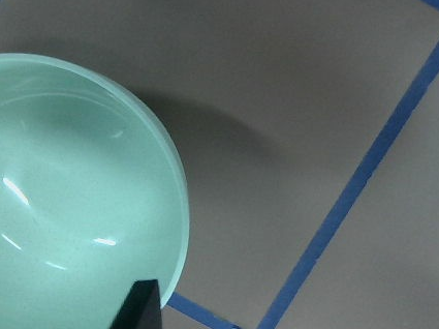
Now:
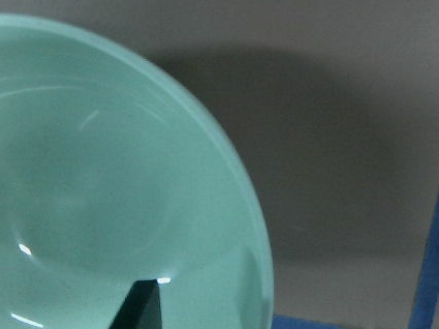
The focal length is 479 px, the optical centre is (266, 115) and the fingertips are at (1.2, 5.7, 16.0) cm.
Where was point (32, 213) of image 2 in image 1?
[31, 170]
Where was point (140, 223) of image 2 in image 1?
[103, 199]
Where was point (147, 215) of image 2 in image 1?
[109, 195]
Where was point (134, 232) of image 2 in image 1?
[97, 203]
